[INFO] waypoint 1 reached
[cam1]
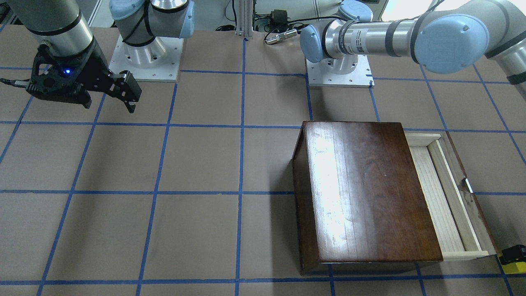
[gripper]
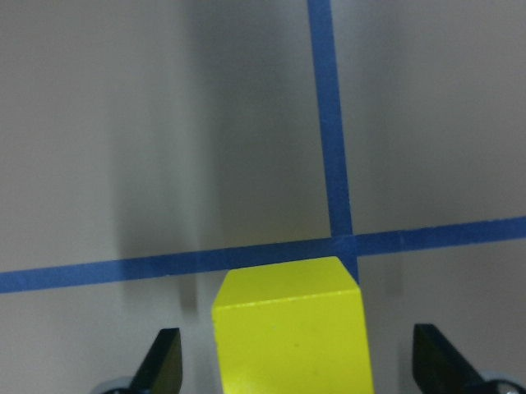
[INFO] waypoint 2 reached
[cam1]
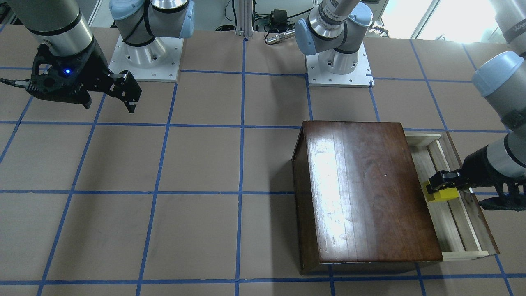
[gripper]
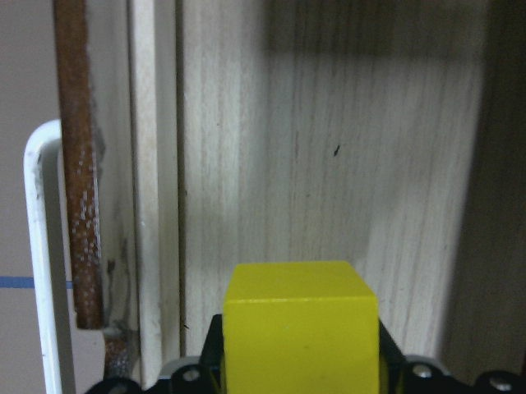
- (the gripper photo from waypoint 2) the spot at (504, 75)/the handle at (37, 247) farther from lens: the spot at (504, 75)
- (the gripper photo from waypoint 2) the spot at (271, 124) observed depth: 17.7 centimetres
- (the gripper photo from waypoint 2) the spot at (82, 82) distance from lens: 10.4 centimetres
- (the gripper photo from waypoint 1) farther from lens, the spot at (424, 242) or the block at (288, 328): the spot at (424, 242)
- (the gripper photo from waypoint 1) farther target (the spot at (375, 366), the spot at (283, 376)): the spot at (375, 366)
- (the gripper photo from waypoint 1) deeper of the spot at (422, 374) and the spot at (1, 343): the spot at (1, 343)
